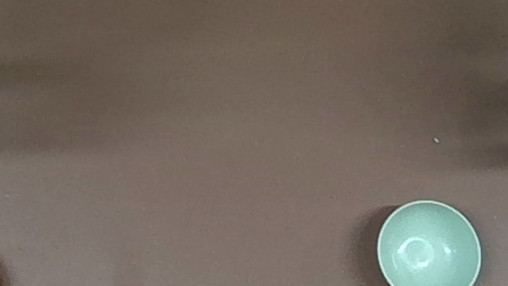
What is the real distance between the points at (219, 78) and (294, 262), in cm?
28.5
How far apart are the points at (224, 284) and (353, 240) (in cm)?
18.6
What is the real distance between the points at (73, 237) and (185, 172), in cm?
17.9
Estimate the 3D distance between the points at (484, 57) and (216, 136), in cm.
41.1
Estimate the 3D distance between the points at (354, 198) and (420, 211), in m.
0.092
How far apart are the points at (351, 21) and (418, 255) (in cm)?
35.5
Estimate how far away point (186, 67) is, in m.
1.122
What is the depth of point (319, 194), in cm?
105.3
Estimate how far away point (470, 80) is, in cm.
109.5
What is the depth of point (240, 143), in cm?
108.1
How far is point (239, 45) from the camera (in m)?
1.132
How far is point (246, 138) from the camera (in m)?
1.081
